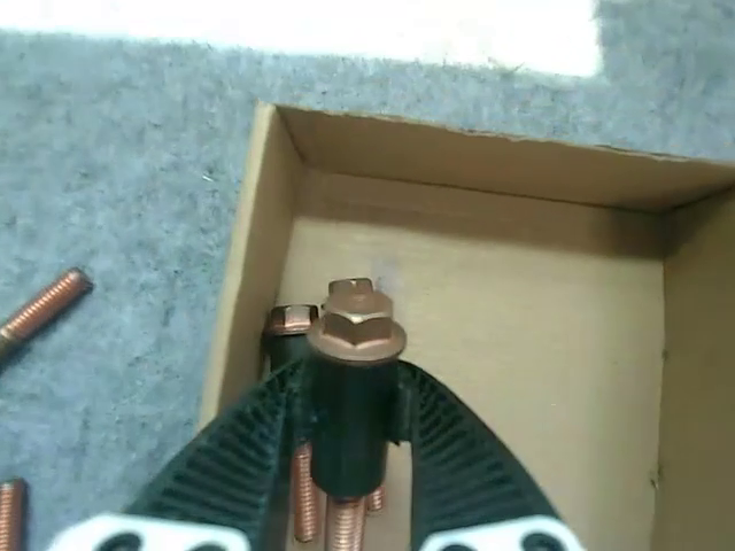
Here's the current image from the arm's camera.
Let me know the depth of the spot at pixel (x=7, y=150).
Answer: That's 19.1cm.
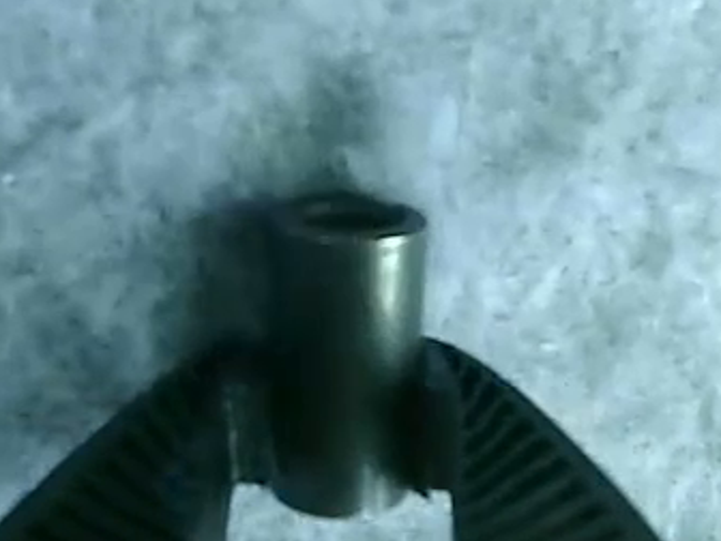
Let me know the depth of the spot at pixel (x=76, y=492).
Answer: That's 9.5cm.
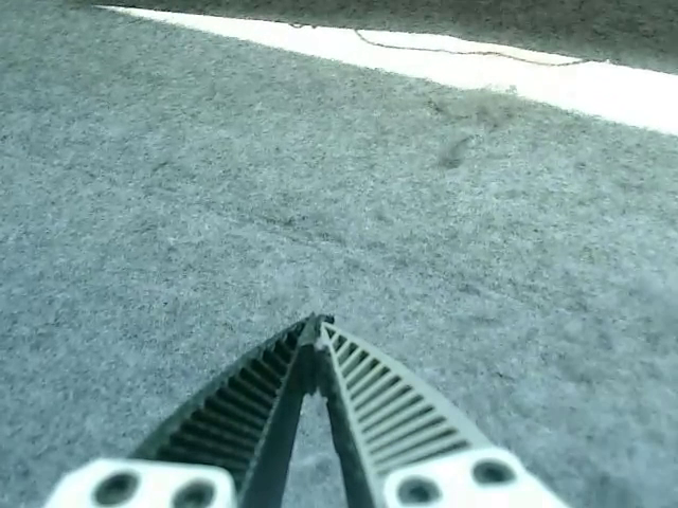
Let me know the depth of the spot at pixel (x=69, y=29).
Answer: That's 36.6cm.
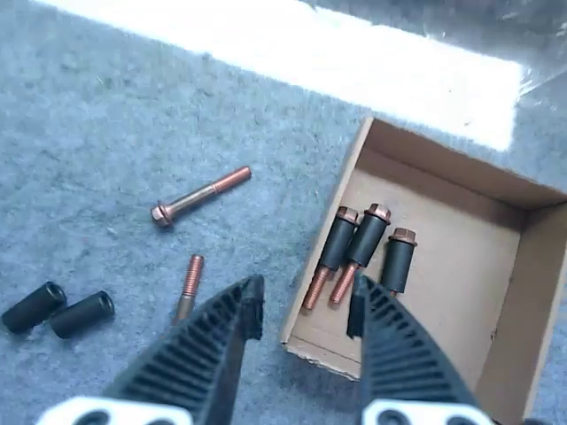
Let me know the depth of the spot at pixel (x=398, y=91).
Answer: That's 31.8cm.
